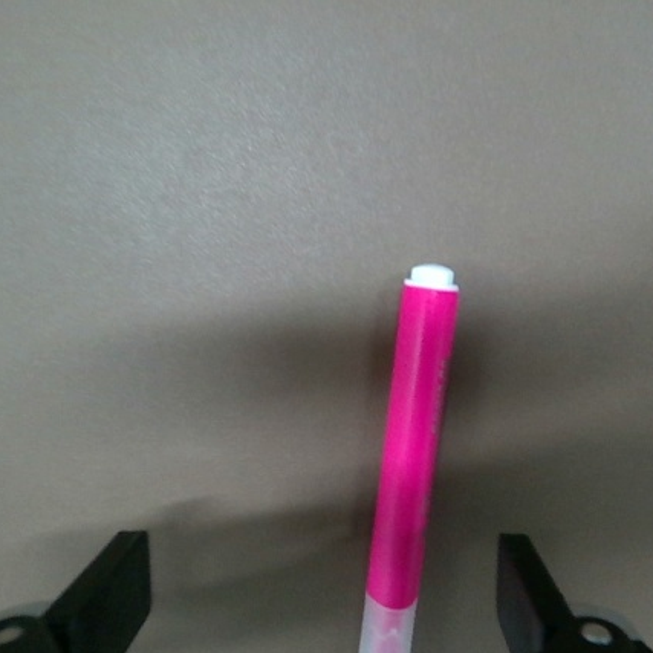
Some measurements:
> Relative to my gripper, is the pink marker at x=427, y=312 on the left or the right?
right
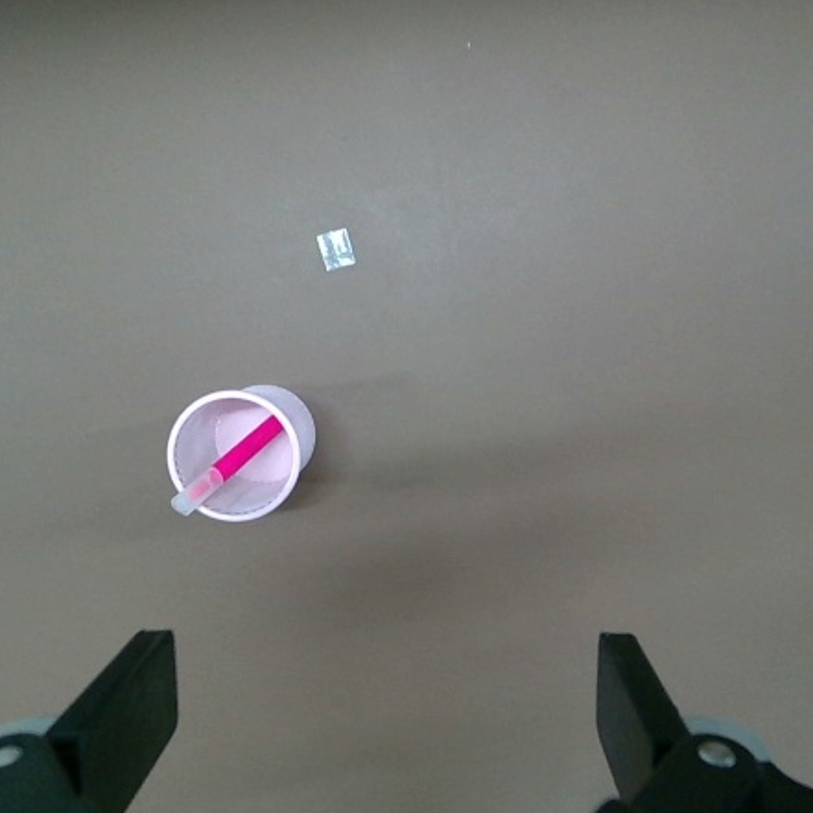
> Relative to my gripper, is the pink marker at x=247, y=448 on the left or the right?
left
